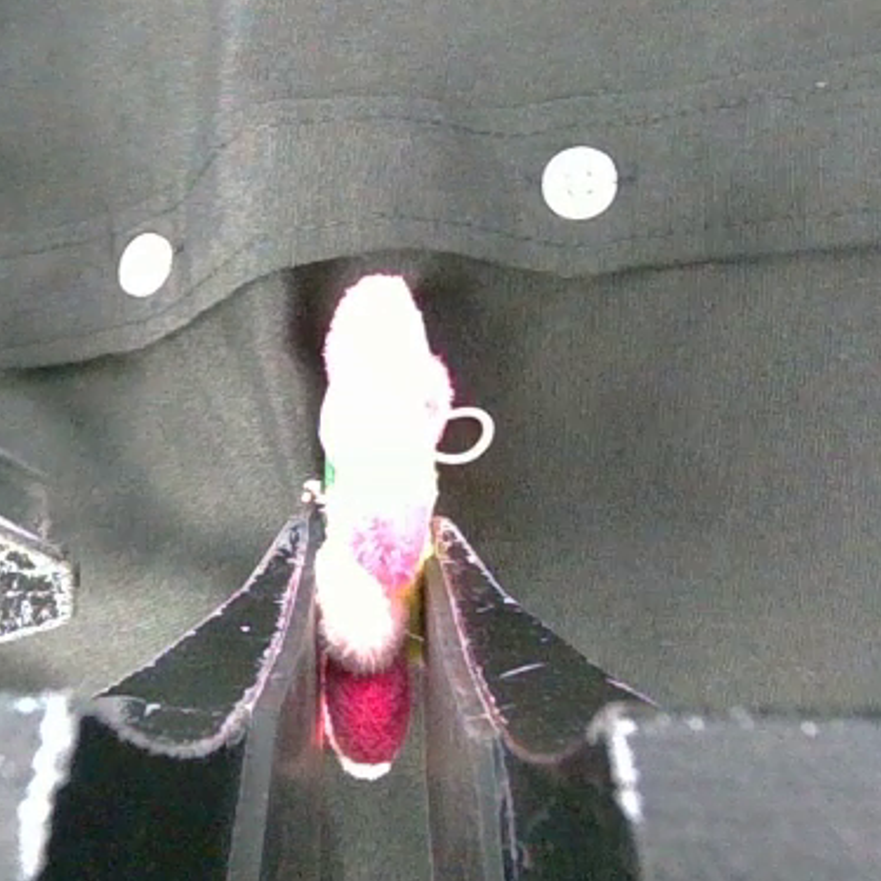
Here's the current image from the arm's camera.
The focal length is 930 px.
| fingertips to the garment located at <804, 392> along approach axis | 0.015 metres |
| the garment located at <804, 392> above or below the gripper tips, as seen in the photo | above |
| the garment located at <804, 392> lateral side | right |
